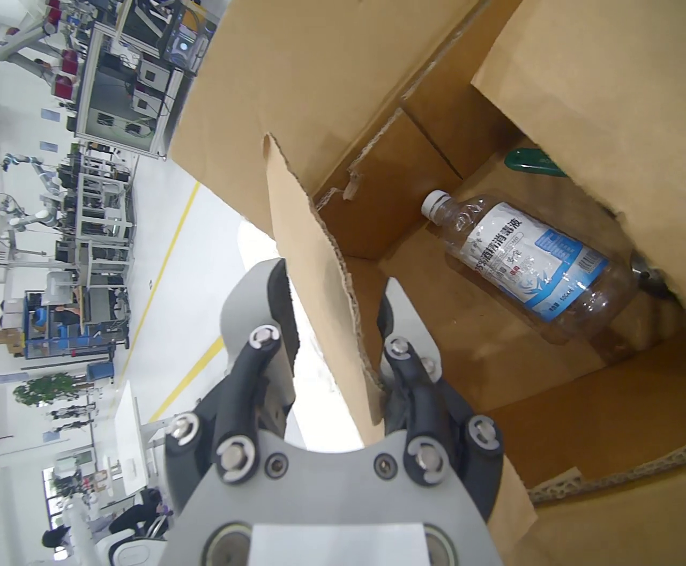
Test: the white label width greater than 80 mm?
no
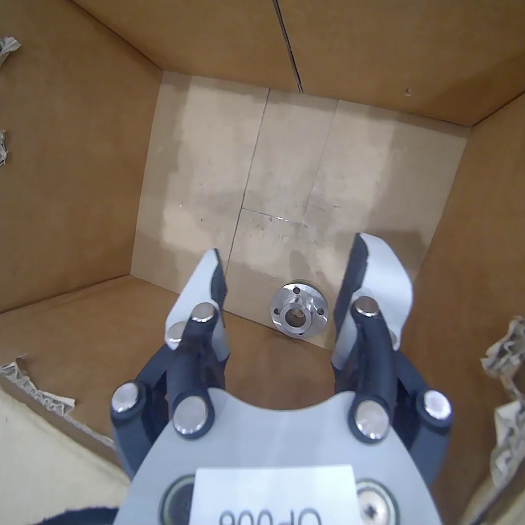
Test: the metal flange width greater than 33 mm?
yes
